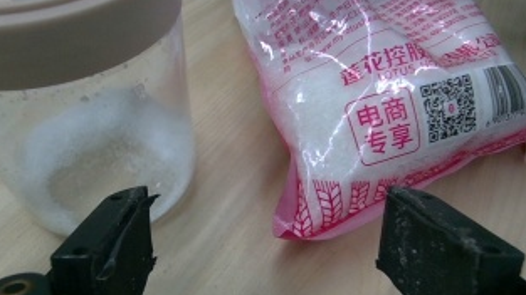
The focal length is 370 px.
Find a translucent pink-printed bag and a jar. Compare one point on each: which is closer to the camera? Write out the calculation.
Translucent pink-printed bag: at (400, 96), depth ≈ 13.0 cm
Jar: at (47, 62), depth ≈ 8.2 cm
Compare the depths: 8.2 < 13.0
Closer to the camera: jar
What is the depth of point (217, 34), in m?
0.245
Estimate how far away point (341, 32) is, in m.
0.141
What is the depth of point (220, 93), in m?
0.206
